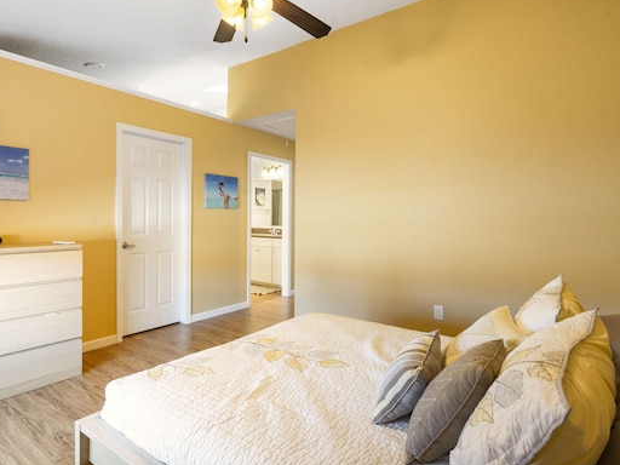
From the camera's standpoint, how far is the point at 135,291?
3682mm

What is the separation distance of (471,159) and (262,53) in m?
2.52

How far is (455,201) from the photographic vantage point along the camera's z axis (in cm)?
283

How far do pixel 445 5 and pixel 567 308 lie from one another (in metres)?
2.63

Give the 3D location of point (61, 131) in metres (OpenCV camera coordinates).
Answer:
(-2.11, -0.86, 2.98)

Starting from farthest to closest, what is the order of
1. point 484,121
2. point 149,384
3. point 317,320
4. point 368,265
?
1. point 368,265
2. point 484,121
3. point 317,320
4. point 149,384

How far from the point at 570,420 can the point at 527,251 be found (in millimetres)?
2194

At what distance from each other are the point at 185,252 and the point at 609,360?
3.79m

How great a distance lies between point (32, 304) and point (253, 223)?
4.69 m

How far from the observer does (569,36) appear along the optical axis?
2388 millimetres

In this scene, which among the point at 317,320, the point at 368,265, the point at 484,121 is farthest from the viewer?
the point at 368,265

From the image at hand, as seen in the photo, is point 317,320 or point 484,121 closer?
point 317,320

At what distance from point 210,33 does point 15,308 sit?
110 inches

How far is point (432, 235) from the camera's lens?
2935 mm

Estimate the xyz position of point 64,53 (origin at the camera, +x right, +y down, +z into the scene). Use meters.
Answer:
(-2.56, -1.86, 3.64)

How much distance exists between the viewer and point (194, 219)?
4.08 meters

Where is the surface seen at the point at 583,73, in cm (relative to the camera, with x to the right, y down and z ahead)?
(184, -107, 235)

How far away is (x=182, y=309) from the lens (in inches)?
161

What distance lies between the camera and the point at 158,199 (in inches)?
151

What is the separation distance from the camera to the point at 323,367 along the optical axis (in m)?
1.56

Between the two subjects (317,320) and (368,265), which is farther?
(368,265)

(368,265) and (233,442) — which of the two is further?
(368,265)

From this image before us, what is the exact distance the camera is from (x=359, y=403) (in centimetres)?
127
